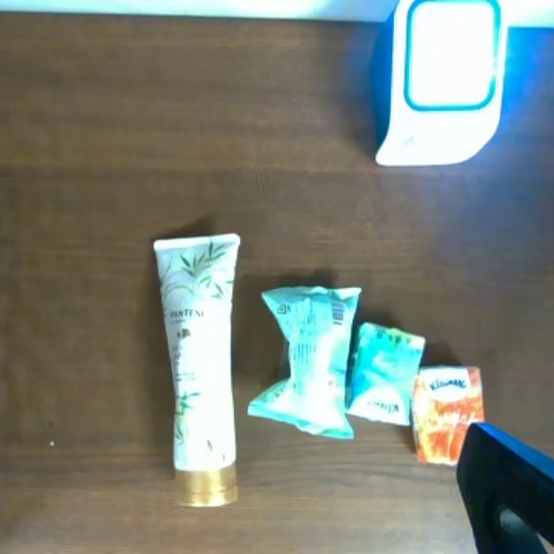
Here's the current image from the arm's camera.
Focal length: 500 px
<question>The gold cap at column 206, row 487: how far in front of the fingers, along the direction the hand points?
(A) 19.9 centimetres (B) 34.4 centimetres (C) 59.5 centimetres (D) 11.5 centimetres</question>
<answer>(A) 19.9 centimetres</answer>
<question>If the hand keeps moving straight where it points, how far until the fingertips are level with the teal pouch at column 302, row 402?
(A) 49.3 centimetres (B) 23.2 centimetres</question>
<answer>(B) 23.2 centimetres</answer>
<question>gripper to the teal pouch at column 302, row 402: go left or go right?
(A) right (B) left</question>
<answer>(A) right</answer>
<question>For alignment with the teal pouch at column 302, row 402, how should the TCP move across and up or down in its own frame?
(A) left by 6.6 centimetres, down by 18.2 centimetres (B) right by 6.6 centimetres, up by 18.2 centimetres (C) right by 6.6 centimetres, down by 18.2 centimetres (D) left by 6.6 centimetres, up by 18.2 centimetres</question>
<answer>(C) right by 6.6 centimetres, down by 18.2 centimetres</answer>
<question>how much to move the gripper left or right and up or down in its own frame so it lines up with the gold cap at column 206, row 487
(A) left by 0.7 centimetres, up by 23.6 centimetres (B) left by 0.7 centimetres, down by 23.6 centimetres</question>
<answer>(B) left by 0.7 centimetres, down by 23.6 centimetres</answer>
